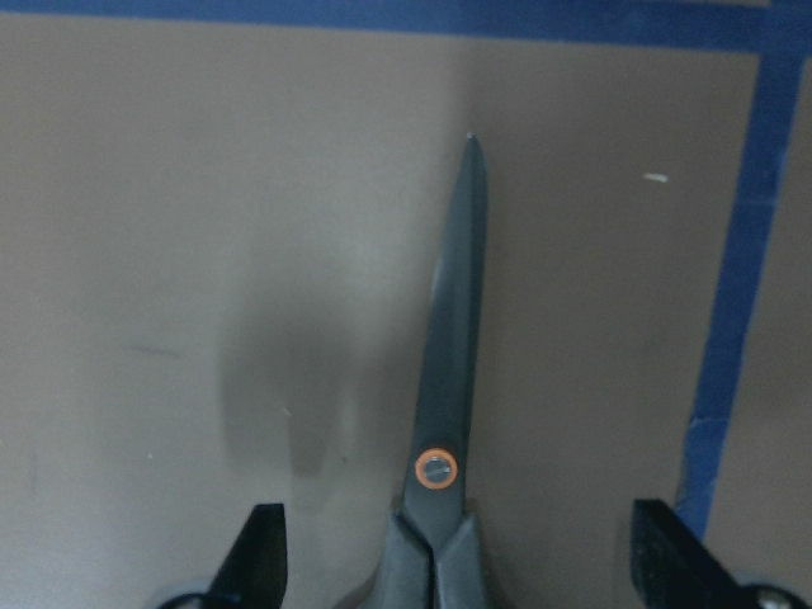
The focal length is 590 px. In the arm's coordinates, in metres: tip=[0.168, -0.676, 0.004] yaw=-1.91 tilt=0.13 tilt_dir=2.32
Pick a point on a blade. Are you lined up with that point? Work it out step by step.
Blade: at (433, 513)
Spot straight below the gripper: (454, 517)
Gap right in the picture: about -0.006 m
Gap up in the picture: about 0.002 m
Picture right, in the arm's axes = (cos(yaw), sin(yaw)) = (cos(-1.91), sin(-1.91)) = (-0.333, -0.943)
Picture up, in the arm's axes = (-sin(yaw), cos(yaw)) = (0.943, -0.333)
Move = gap right * picture right + gap up * picture up = -0.006 * (-0.333, -0.943) + 0.002 * (0.943, -0.333) = (0.004, 0.005) m
Target = tip + move = (0.168, -0.676) + (0.004, 0.005) = (0.172, -0.671) m
Length of the move = sqrt(0.004^2 + 0.005^2) = 0.006 m
Lined up (within 0.02 m)? 0.006 < 0.02, so yes
